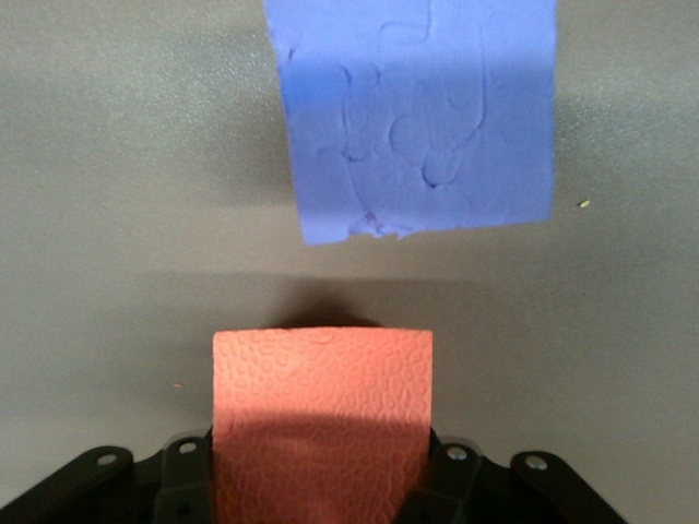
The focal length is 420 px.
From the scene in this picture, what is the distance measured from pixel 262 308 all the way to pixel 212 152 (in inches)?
2.53

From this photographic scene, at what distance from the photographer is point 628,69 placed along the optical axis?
146 millimetres

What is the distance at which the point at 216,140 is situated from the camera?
0.154 meters

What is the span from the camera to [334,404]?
0.112 metres

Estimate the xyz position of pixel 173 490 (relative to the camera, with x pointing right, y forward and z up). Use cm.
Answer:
(-3.9, 9.1, -4.8)

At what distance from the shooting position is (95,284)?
0.172 m

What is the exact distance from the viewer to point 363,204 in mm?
101

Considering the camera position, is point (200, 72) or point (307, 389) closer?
point (307, 389)

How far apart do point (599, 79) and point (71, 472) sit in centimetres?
19.8

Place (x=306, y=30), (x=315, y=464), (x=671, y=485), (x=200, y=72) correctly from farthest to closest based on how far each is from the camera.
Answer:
1. (x=671, y=485)
2. (x=200, y=72)
3. (x=315, y=464)
4. (x=306, y=30)

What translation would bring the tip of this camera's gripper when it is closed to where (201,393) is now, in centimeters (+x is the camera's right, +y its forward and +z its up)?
(-5.7, 2.4, 0.5)

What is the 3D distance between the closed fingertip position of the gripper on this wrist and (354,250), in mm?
70

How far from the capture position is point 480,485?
0.108m

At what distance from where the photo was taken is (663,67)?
0.477 ft

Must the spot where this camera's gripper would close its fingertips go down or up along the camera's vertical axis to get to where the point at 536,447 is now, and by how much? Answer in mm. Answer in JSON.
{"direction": "down", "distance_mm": 23}

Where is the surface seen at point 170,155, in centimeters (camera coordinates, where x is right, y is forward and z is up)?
(-6.7, 15.5, 4.1)

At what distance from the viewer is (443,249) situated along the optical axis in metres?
0.167

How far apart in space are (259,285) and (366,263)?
4.4cm

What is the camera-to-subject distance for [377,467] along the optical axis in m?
0.111

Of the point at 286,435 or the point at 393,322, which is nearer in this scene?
the point at 286,435

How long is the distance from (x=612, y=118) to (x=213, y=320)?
0.172 m

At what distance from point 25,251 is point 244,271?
8.7 cm

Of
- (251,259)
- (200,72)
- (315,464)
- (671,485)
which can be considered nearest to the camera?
(315,464)

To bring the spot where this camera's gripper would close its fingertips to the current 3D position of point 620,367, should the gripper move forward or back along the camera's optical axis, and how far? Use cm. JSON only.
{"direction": "forward", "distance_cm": 2.0}

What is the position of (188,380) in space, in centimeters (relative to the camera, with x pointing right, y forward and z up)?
(-7.3, 18.7, -5.0)

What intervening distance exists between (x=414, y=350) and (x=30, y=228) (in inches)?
6.14
